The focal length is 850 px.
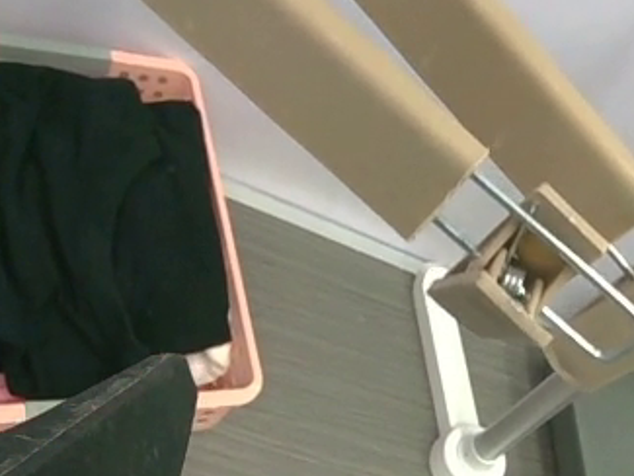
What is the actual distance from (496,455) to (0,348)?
1.169ft

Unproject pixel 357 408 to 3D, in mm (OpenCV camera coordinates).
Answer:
(35, 139, 682)

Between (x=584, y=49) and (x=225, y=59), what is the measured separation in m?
0.493

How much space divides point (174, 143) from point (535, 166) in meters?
0.469

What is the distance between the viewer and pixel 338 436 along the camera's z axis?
662 mm

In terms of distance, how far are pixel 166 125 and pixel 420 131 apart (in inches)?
19.73

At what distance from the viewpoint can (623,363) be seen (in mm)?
217

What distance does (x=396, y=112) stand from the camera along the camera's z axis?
0.576ft

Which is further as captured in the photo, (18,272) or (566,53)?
(566,53)

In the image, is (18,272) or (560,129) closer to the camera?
(560,129)

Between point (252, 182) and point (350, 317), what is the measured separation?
0.151 m

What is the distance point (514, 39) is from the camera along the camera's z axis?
203 millimetres

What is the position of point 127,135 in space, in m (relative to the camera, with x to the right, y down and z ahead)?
(-0.131, -0.072, 0.630)

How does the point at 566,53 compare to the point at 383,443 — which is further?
the point at 383,443

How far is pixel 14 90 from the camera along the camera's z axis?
0.616 meters

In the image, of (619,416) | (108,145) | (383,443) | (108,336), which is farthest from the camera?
(619,416)

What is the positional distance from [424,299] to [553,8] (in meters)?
0.281

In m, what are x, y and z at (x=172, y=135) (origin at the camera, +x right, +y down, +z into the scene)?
(-0.104, -0.075, 0.652)

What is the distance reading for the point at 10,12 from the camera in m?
0.694

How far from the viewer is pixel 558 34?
61.7cm

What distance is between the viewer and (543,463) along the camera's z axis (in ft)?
2.364

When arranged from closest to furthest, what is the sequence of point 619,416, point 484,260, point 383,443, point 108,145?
1. point 484,260
2. point 108,145
3. point 383,443
4. point 619,416

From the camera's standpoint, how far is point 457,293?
0.191m
